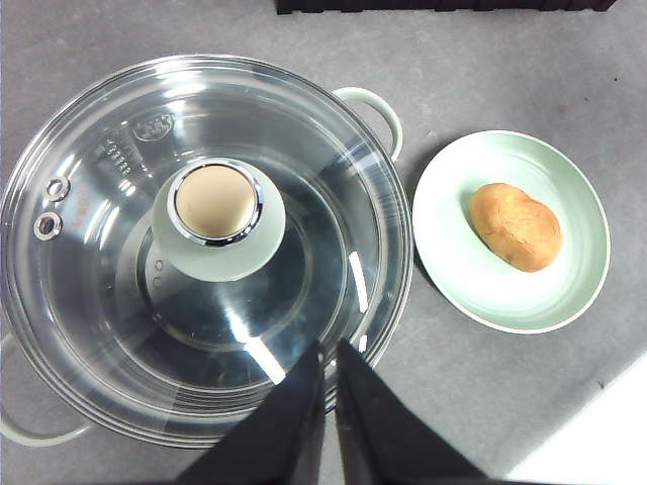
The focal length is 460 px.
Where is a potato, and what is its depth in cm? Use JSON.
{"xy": [516, 224], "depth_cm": 42.5}
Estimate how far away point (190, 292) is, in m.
0.375
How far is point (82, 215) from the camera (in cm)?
30.4
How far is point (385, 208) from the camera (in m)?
0.314
